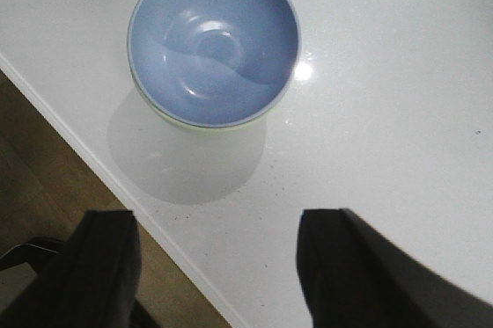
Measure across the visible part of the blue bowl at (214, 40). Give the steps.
Real size ≈ 13.1 cm
Opposite edges: (132, 17), (293, 68)
Size in the image = sqrt((293 - 132)^2 + (68 - 17)^2) = 169 px
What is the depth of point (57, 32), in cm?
42.3
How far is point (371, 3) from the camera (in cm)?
44.6
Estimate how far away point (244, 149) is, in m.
0.381
